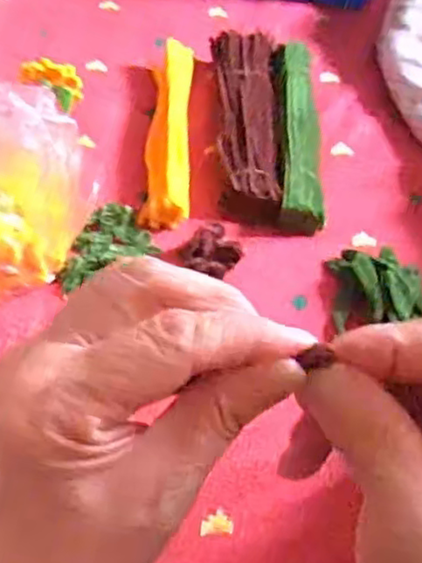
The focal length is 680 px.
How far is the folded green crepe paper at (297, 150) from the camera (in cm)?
81.5
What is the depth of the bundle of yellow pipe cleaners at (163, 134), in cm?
80.9
